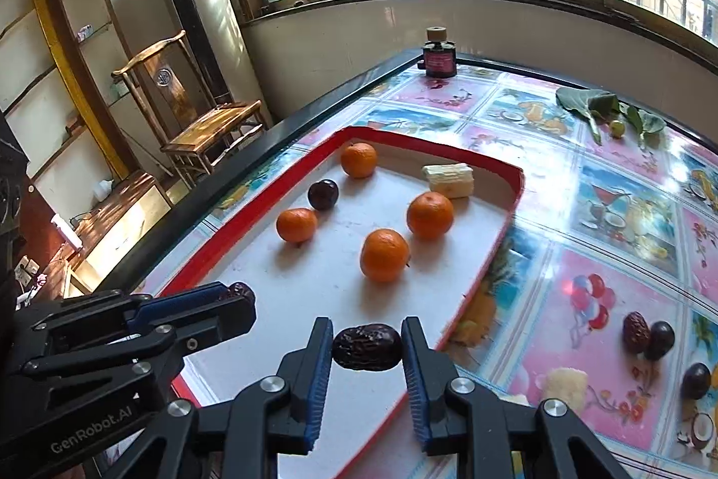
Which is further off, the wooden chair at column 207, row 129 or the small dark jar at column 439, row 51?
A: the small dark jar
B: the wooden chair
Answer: B
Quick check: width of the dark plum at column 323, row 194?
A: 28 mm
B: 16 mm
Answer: A
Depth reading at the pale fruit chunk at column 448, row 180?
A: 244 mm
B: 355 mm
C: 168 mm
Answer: A
